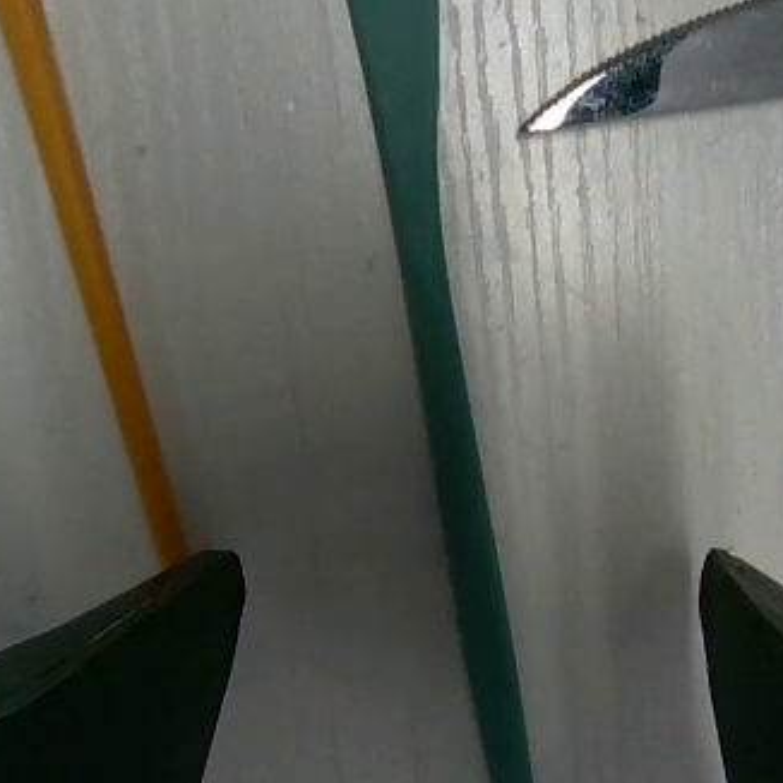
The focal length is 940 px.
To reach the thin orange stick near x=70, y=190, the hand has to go left.
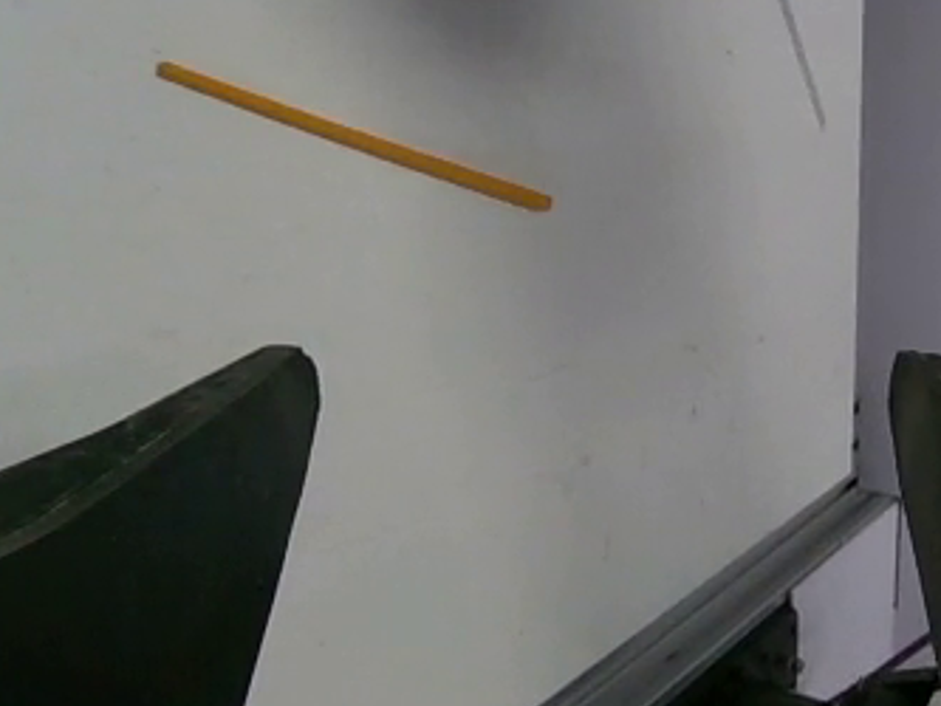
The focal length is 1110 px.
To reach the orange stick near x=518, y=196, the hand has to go left.
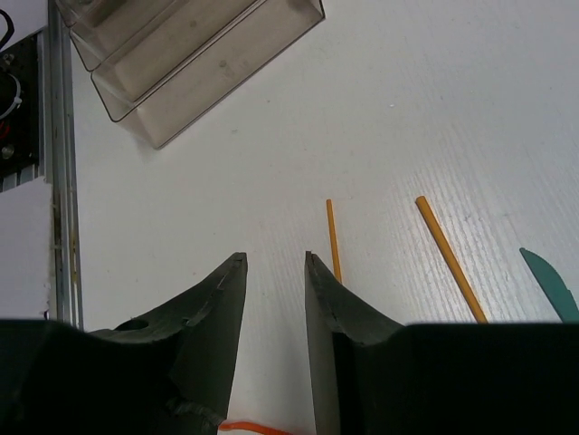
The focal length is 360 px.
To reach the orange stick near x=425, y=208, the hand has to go right.
